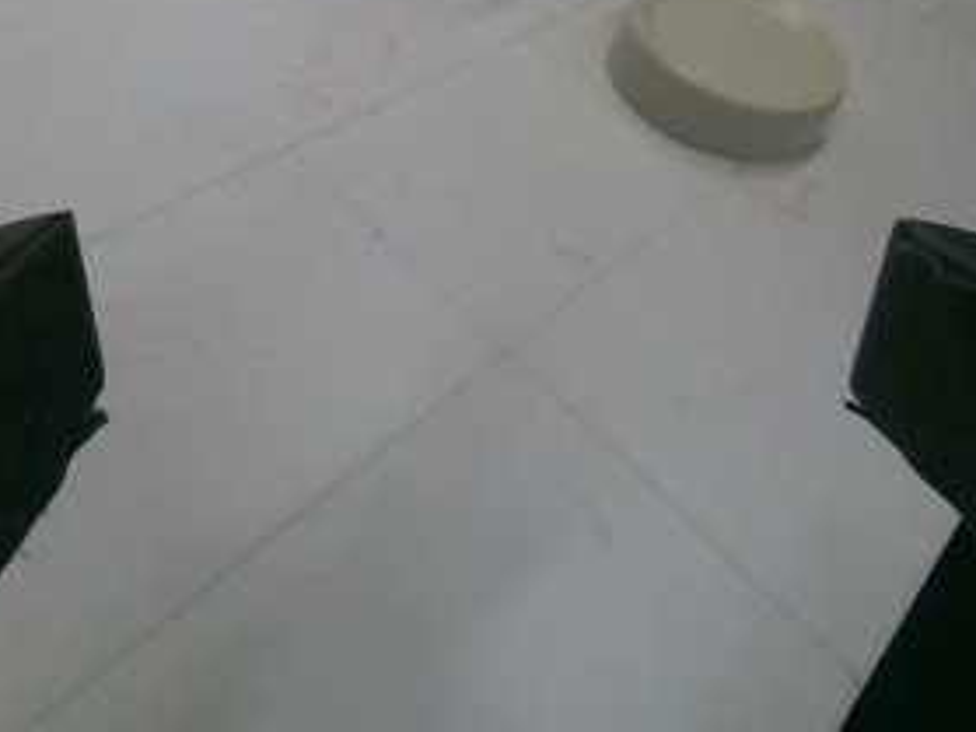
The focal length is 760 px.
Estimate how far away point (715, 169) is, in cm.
25.7
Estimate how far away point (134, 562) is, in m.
0.15
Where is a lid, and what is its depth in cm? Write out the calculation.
Pixel: (729, 61)
Opposite edges: (622, 15), (832, 120)
Apparent size = sqrt((832 - 622)**2 + (120 - 15)**2) = 235 px
Real size ~ 8.1 cm
Distance from the camera = focal length * real size / apparent size = 760 * 8.1 / 235 = 26.2 cm
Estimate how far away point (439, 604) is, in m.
0.16
